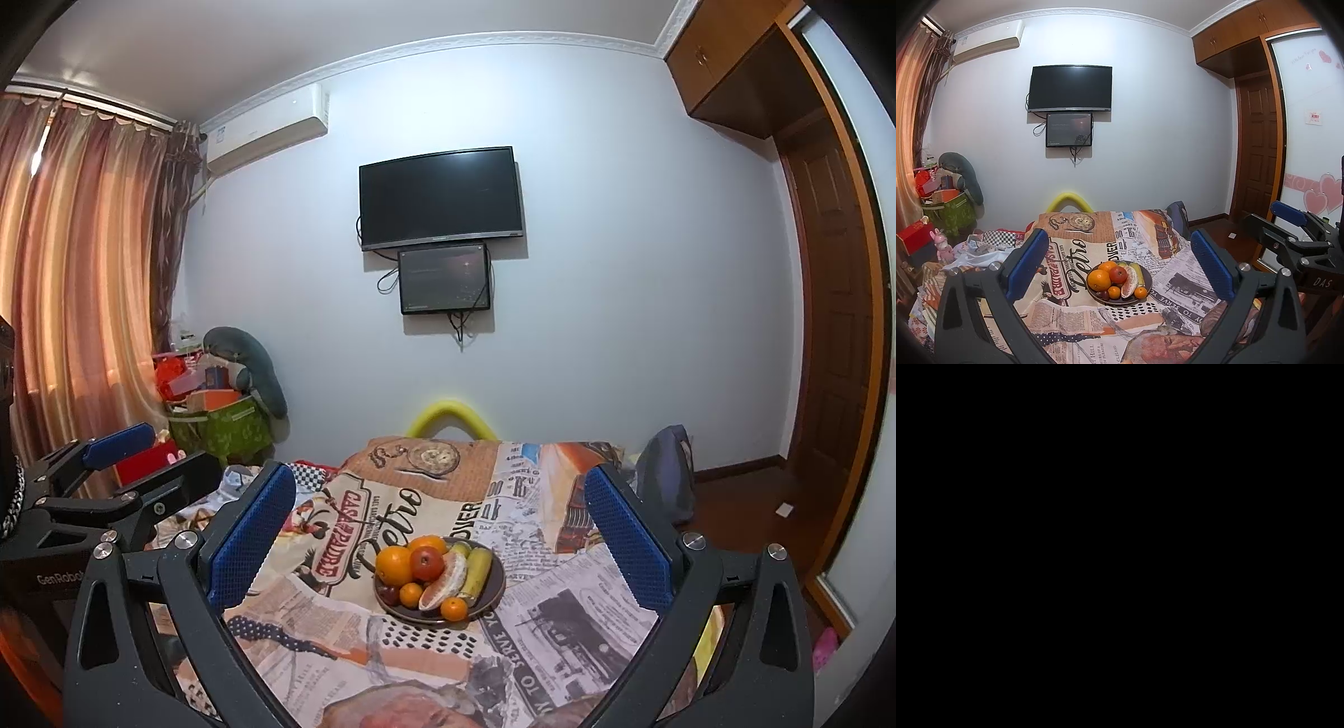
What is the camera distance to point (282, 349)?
1.735 m

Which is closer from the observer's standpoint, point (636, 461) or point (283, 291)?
point (636, 461)

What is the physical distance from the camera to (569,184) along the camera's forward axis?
135.3cm

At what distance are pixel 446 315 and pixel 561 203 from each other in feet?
2.467

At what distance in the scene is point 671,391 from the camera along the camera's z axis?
142.4cm

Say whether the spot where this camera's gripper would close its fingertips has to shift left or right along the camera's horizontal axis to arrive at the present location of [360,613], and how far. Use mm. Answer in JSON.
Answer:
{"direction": "left", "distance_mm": 109}

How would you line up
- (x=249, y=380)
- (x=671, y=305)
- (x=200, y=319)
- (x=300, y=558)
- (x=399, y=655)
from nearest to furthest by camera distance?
(x=399, y=655)
(x=300, y=558)
(x=671, y=305)
(x=249, y=380)
(x=200, y=319)

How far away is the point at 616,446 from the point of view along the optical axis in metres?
0.845

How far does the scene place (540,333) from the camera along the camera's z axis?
150.1 centimetres

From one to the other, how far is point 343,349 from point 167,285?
4.198 feet

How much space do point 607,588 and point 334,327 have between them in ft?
5.179

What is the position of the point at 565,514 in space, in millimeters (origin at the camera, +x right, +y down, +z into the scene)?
(245, 276, 591)

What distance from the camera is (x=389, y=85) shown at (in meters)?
1.386

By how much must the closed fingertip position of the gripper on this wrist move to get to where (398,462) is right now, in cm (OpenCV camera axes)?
(-9.6, 18.5, 68.4)

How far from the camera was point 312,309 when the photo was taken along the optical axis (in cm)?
167.1

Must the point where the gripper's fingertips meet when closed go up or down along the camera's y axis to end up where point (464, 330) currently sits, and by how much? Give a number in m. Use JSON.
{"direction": "up", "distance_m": 0.219}

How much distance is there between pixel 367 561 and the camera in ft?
1.655

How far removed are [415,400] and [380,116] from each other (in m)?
1.496

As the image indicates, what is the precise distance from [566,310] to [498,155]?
30.64 inches

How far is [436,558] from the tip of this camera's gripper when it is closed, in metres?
0.362

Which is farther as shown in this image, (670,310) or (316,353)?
(316,353)

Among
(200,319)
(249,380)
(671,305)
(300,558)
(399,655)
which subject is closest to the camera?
(399,655)

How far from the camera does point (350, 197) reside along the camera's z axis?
60.70 inches

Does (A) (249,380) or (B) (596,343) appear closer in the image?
(B) (596,343)

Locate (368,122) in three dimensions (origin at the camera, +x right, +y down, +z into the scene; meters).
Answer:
(-0.364, -1.299, 1.450)

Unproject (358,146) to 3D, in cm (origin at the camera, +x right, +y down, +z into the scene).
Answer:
(-40.4, -115.3, 148.4)

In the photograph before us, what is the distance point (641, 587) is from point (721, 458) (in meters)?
2.093
